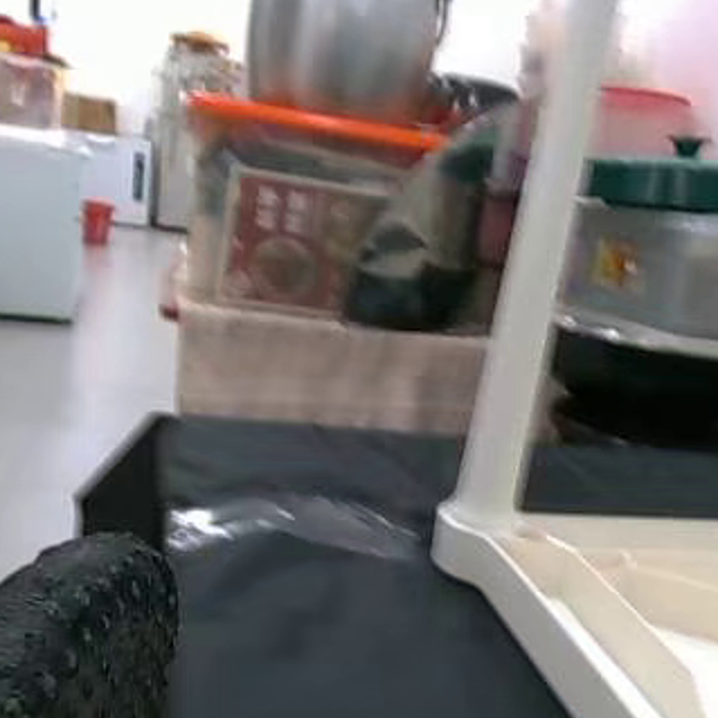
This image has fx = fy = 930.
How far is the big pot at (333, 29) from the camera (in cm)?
117.1
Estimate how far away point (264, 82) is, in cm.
112.7
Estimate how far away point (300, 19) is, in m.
1.09
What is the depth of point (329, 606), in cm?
47.2
